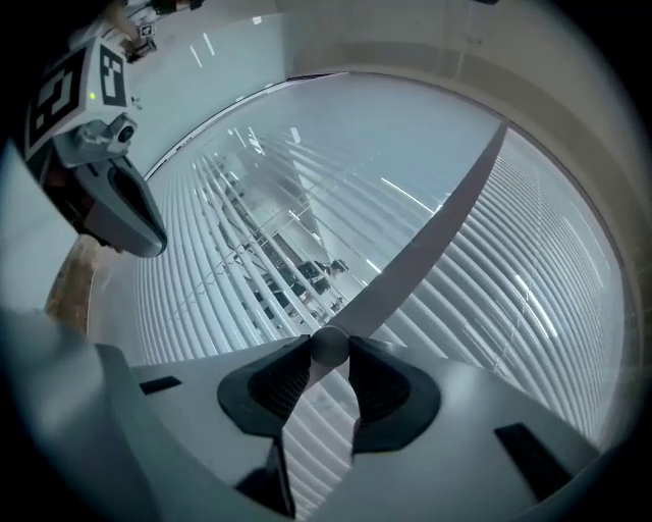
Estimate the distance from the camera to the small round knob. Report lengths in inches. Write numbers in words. four inches
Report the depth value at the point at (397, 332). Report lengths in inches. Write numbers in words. five inches
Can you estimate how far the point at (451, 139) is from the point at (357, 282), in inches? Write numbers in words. fourteen inches
